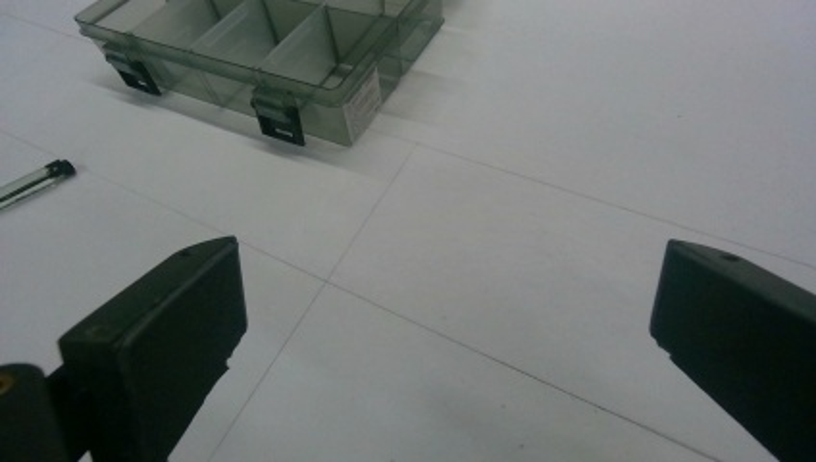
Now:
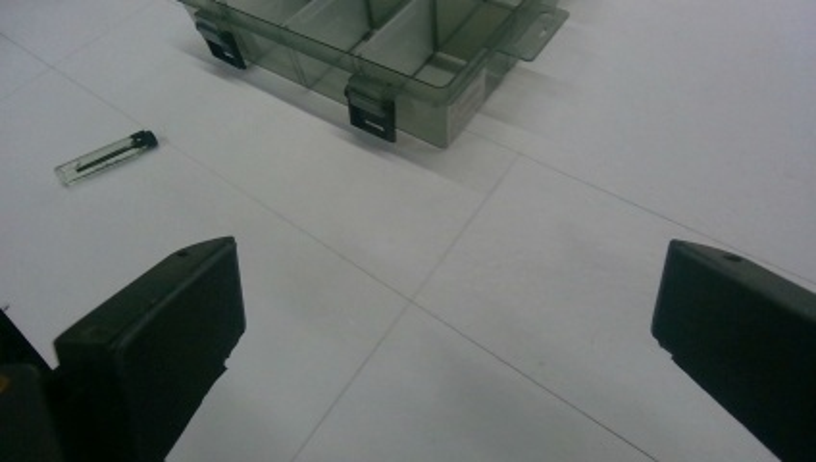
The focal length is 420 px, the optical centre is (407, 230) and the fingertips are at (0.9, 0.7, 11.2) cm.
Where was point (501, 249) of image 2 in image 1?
[405, 226]
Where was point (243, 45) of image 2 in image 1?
[155, 72]
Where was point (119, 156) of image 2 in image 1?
[35, 187]
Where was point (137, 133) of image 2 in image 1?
[53, 163]
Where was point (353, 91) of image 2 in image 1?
[258, 102]
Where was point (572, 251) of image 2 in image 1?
[470, 221]
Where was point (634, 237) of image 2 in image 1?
[525, 205]
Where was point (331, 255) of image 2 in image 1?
[251, 251]
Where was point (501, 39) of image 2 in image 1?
[387, 45]
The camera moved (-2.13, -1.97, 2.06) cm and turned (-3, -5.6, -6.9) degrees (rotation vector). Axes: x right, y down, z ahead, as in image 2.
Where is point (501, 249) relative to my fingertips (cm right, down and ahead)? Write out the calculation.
Match in image 1: (405, 226)
Lens distortion: small
Without the rotation = (405, 226) rotated by (3, 5.6, 6.9) degrees = (448, 206)
Shift in x = 448 − 501 = -53 px
Pixels from centre = 448 − 407 = 41 px
Depth = (focal length × move right − pixels from centre × move ahead) / shift = (420 × (-2.13) − 41 × 2.06) / (-53) = (-894.6 − 84.46) / (-53) = -979.06 / (-53) = 18.5 cm
Right of the camera = (x − centre x) × depth / focal length = (501 − 407) × 18.5 / 420 = 4.1 cm
Down from the camera = (y − centre y) × depth / focal length = (249 − 230) × 18.5 / 420 = 0.8 cm
From the fingertips = (right, down, depth) − fingertips = (4.1, 0.8, 18.5) − (0.9, 0.7, 11.2) = (3.2, 0.1, 7.3) cm
If I closed now, would that point be between the fingertips? no
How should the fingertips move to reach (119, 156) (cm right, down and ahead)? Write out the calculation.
Match in image 1: (35, 187)
Lens distortion: small
Without the rotation = (35, 187) rotated by (3, 5.6, 6.9) degrees = (108, 130)
Shift in y = 130 − 156 = -26 px
Pixels from centre = 130 − 230 = -100 px
Depth = (focal length × move down − pixels from centre × move ahead) / shift = (420 × (-1.97) − (-100) × 2.06) / (-26) = (-827.4 − (-206)) / (-26) = -621.4 / (-26) = 23.9 cm
Right of the camera ≈ -16.6 cm
Down from the camera ≈ -4.3 cm
From the fingertips = (right, down, depth) − fingertips = (-16.6, -4.3, 23.9) − (0.9, 0.7, 11.2) = (-17.5, -5.0, 12.7) cm
If I closed now, would that point be between the fingertips? no
